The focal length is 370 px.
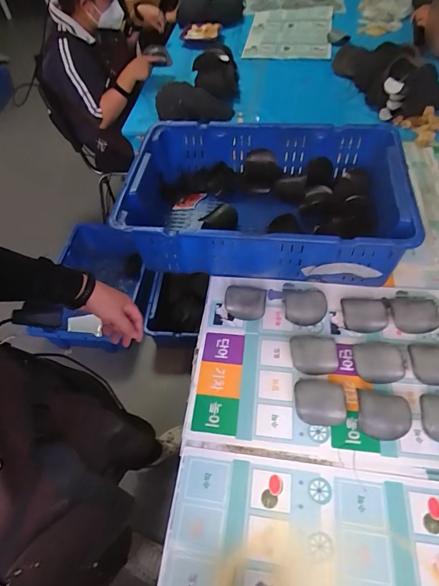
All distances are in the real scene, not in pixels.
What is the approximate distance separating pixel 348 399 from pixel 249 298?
299 mm

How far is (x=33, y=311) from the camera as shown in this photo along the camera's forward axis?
0.578 metres

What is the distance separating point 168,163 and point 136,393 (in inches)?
36.45

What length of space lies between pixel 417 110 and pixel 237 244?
1045mm

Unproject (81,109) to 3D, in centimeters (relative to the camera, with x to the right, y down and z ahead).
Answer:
(-60.1, -79.9, 159.4)

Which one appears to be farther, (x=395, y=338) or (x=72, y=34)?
(x=72, y=34)

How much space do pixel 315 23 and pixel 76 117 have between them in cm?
140.9

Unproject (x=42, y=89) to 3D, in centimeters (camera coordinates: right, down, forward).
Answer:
(-80.8, -93.0, 167.3)

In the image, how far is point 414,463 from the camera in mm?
650

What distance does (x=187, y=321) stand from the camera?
155.3 cm

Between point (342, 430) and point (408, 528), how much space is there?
0.172 meters

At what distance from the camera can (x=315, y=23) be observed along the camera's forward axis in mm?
2015

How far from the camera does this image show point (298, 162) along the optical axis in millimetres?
1117

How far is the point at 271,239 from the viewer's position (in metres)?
0.770

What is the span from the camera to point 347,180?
38.05 inches

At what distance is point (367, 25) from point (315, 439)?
232.3 centimetres

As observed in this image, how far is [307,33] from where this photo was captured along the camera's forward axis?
2.135 metres

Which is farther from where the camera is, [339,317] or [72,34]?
[72,34]

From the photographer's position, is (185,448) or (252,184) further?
(252,184)

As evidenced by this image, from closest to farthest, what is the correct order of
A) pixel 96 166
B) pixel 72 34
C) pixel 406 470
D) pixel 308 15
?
pixel 406 470, pixel 72 34, pixel 96 166, pixel 308 15

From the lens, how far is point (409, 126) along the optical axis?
129.9 centimetres

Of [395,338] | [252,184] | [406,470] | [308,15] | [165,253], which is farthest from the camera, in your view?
[308,15]

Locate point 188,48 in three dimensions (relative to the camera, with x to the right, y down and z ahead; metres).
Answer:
(-0.152, -1.188, 1.776)
